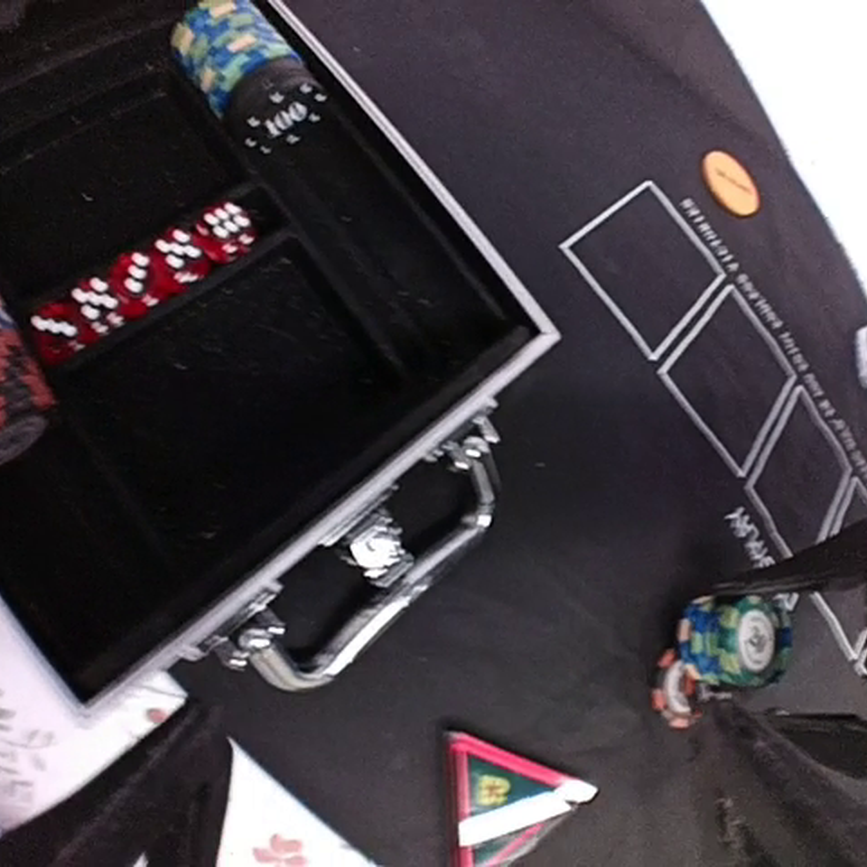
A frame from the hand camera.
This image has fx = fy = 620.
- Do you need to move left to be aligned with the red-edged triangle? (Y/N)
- N
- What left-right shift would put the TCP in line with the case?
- Left by 7.6 cm
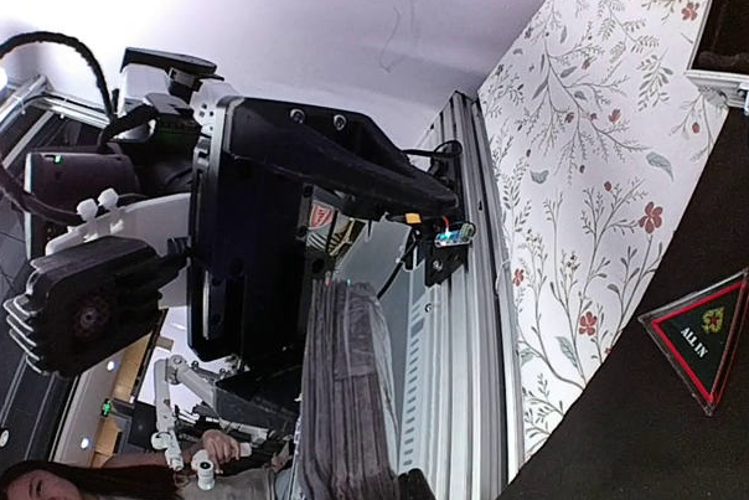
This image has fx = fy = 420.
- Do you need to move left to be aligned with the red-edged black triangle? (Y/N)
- N
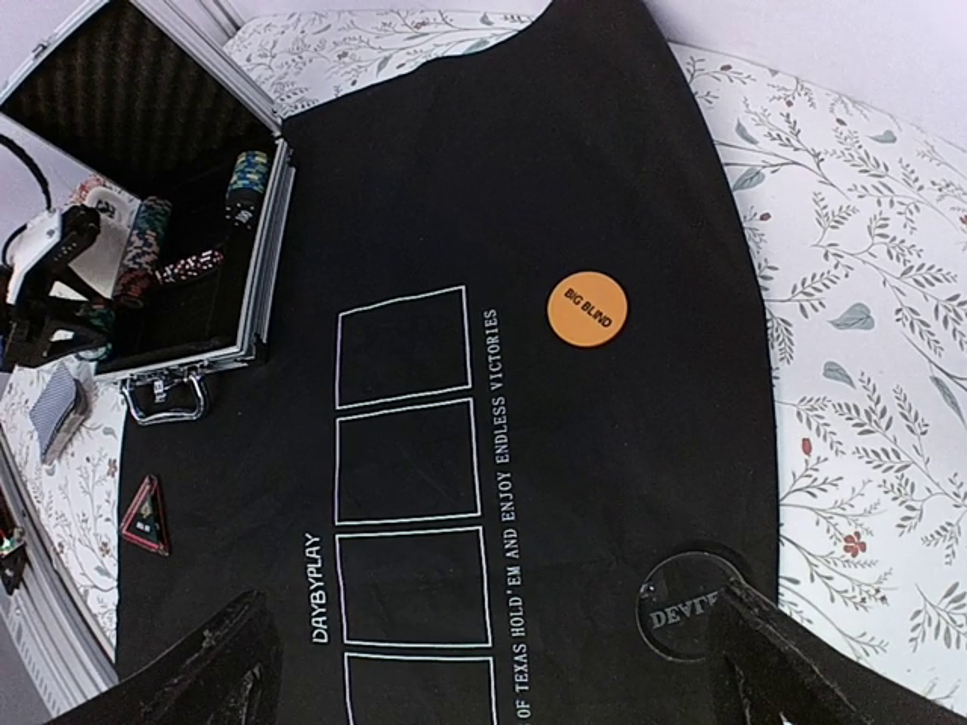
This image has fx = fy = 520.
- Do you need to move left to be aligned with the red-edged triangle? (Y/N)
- Y
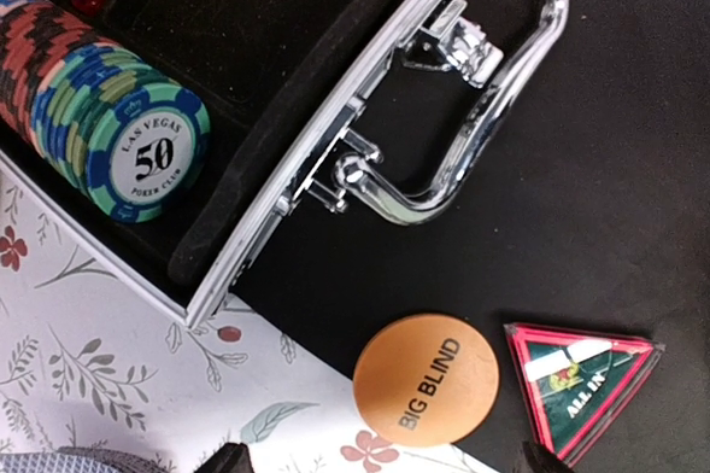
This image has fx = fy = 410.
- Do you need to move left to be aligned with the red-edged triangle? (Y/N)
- N
